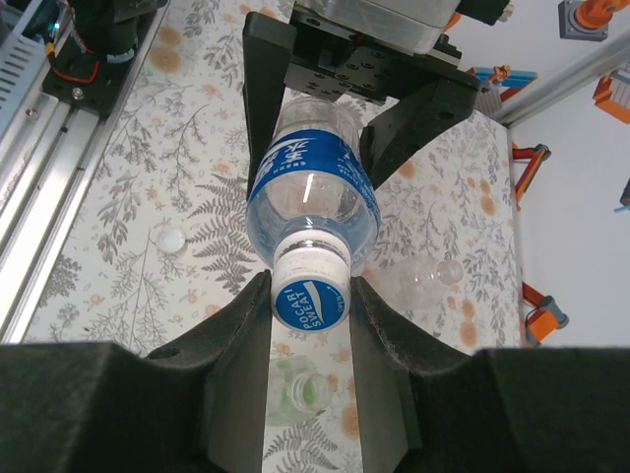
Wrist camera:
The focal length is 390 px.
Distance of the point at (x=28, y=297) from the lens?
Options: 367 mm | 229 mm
367 mm
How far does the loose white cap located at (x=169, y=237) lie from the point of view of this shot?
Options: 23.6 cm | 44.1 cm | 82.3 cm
44.1 cm
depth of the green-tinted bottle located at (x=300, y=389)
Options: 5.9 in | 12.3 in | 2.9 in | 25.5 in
12.3 in
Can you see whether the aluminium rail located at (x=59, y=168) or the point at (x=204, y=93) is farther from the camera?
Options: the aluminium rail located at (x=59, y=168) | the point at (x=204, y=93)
the point at (x=204, y=93)
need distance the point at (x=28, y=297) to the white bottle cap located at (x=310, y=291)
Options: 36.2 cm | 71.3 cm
36.2 cm
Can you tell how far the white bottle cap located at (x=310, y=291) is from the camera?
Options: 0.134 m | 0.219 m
0.134 m
